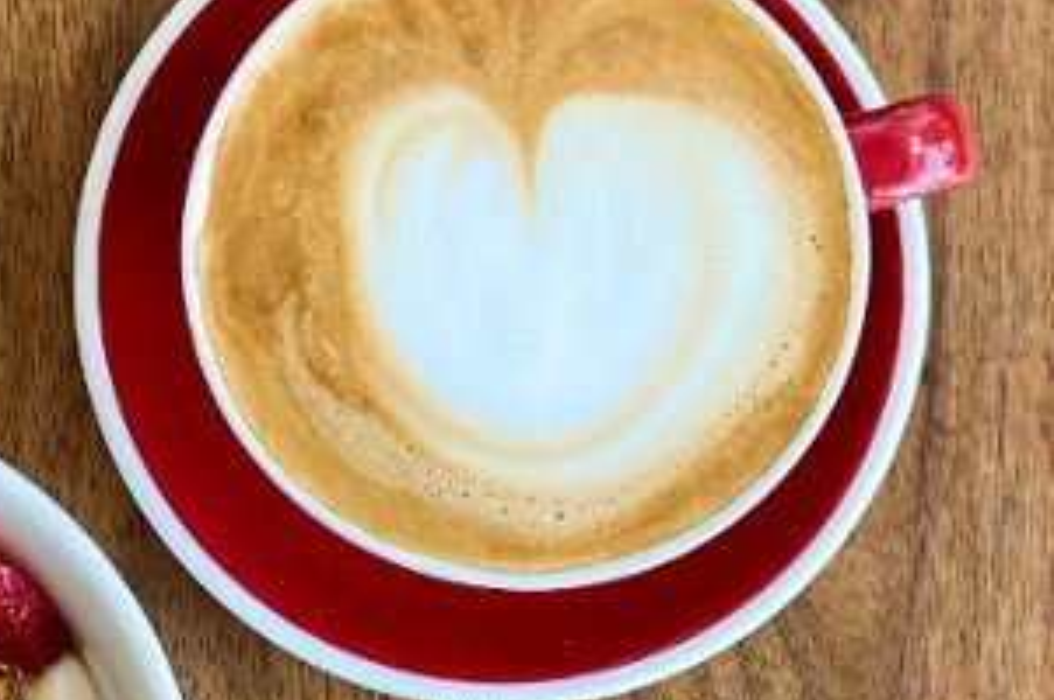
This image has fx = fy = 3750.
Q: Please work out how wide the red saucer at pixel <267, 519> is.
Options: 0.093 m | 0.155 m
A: 0.155 m
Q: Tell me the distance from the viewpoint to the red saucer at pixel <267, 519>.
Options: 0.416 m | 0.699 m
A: 0.699 m
